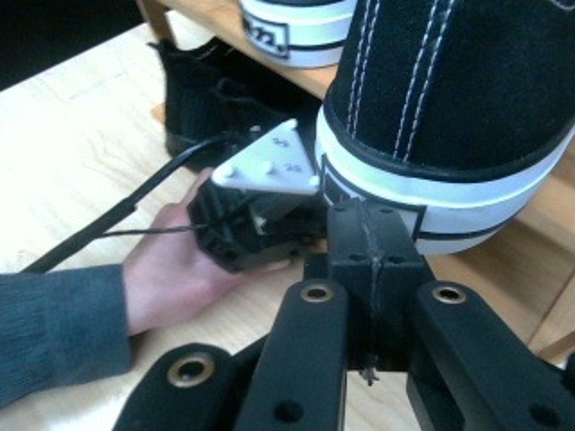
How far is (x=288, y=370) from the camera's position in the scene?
55 millimetres

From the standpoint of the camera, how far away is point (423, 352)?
7.2cm

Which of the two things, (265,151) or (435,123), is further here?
(265,151)

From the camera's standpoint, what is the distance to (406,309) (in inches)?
3.04

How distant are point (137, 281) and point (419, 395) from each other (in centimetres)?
24.7

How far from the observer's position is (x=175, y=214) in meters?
0.287

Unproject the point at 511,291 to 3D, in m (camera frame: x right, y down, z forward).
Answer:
(0.185, 0.063, 0.308)

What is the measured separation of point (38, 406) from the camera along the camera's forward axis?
303 millimetres

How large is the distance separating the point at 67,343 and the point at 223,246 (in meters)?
0.120

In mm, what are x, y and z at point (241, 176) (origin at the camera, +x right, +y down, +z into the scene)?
(-23, -20, 204)

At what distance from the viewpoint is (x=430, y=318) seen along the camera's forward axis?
0.065 metres

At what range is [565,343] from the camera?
24.1 centimetres

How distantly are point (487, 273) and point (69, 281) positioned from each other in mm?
321

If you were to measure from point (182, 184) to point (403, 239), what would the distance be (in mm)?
353

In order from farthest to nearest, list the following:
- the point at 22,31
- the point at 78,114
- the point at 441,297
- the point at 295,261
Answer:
the point at 22,31
the point at 78,114
the point at 295,261
the point at 441,297

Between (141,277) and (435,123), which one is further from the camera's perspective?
(141,277)

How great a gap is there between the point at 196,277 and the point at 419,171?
8.40 inches

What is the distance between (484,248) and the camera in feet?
1.092

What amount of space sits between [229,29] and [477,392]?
0.224 meters

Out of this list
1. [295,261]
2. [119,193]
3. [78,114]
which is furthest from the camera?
[78,114]

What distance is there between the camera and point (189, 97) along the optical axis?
0.346 metres

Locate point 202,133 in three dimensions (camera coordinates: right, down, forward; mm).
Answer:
(-78, -75, 368)

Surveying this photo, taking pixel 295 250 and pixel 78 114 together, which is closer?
pixel 295 250
